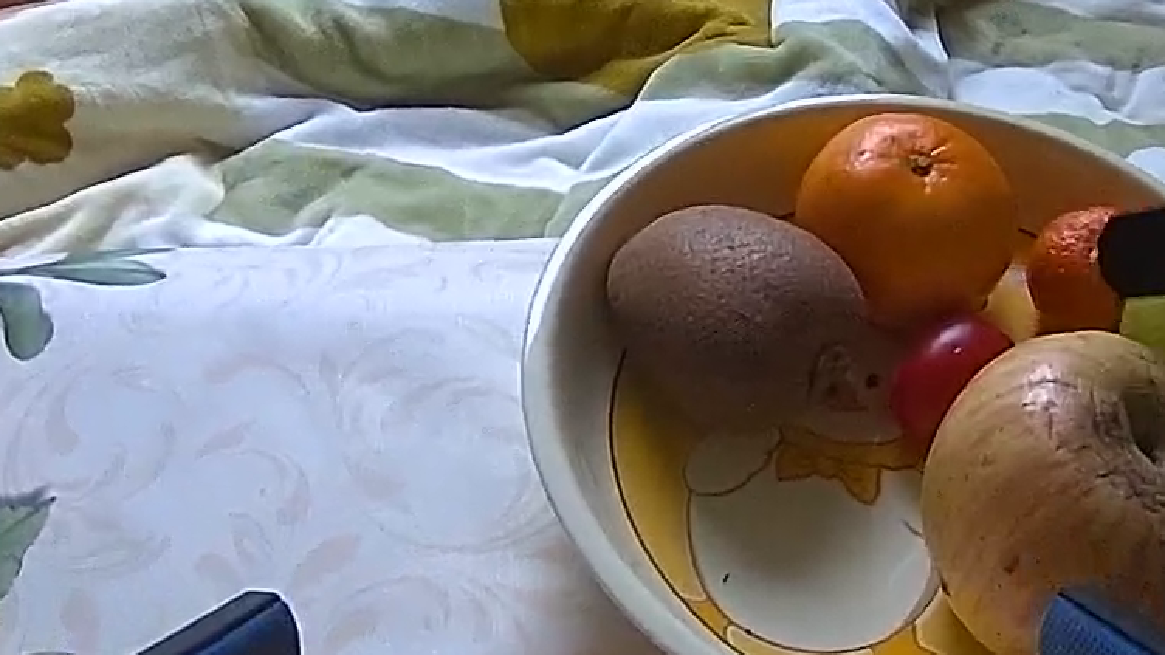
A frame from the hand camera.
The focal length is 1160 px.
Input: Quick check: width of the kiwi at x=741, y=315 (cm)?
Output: roughly 5.6 centimetres
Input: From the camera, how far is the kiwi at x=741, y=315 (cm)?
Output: About 25.3 centimetres from the camera.
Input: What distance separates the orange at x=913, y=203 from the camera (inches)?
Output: Roughly 10.7 inches.
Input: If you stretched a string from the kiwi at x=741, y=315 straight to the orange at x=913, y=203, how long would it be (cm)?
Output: About 5.4 centimetres apart.
